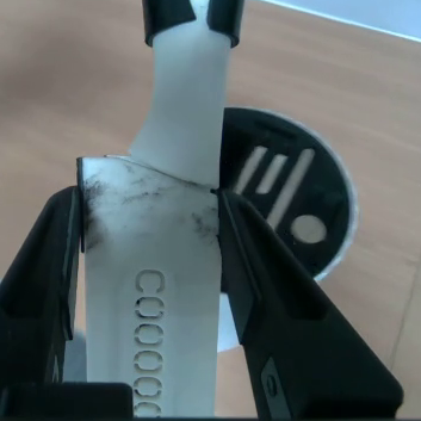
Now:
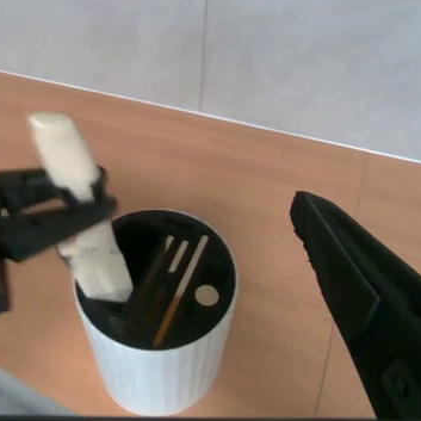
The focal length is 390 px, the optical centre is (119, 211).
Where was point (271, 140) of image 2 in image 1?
[356, 38]
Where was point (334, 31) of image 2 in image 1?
out of view
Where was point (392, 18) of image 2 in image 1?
out of view
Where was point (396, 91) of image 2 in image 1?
out of view
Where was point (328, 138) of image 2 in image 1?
out of view
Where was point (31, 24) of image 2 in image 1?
out of view
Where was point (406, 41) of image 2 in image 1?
out of view
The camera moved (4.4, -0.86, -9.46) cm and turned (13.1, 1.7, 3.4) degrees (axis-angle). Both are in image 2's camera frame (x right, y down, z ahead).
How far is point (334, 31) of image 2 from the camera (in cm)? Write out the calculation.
Match in image 1: out of view, so can't triangulate
Depth by eye ≈ 58.2 cm
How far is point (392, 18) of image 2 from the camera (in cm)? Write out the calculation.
Match in image 1: out of view, so can't triangulate
Depth by eye ≈ 53.6 cm
